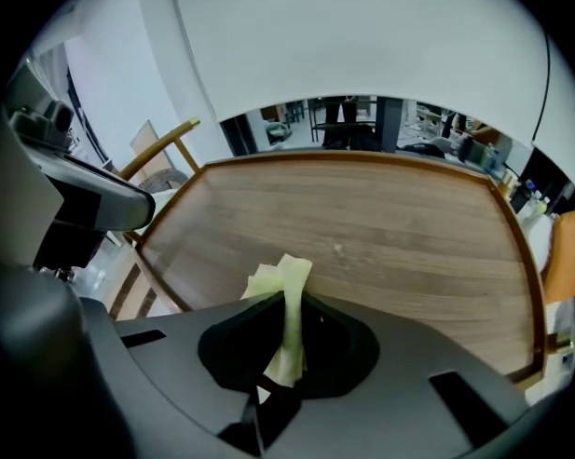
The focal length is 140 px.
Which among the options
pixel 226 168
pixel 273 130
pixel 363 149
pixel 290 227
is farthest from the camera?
pixel 273 130

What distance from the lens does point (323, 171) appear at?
0.673 feet

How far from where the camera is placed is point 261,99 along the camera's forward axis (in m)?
0.50

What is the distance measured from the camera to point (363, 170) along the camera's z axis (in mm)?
184

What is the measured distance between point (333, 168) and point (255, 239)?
0.517ft

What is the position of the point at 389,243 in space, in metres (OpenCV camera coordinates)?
(0.099, 0.014, 0.119)

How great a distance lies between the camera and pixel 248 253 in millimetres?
158

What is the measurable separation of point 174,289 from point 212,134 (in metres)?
0.86

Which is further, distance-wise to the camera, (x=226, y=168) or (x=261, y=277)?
(x=226, y=168)

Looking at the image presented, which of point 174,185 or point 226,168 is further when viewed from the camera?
point 174,185

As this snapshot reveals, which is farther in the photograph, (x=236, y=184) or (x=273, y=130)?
(x=273, y=130)

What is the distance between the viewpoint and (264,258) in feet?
0.49

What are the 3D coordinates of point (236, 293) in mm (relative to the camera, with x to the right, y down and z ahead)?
(-53, 66, 134)

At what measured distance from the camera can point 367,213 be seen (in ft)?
0.47

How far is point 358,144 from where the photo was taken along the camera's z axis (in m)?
0.52

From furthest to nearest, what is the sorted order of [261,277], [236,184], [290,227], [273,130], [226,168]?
1. [273,130]
2. [226,168]
3. [236,184]
4. [290,227]
5. [261,277]

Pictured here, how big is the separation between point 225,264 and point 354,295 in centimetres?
13.9

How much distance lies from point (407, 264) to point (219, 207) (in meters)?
0.27

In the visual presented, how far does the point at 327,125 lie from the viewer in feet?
3.95

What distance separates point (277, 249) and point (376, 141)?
0.69 meters

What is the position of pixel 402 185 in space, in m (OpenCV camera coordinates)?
(0.153, -0.058, 0.151)

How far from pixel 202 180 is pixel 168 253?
0.20m

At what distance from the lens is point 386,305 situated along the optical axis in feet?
0.30
